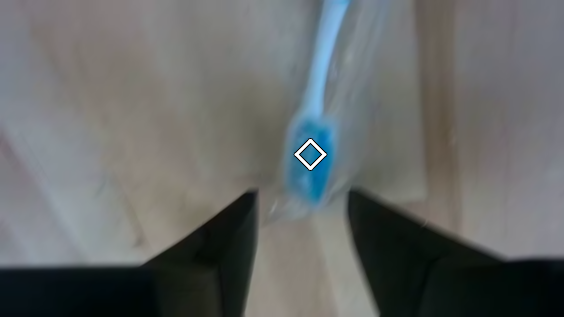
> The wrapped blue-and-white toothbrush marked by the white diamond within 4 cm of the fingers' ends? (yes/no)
yes
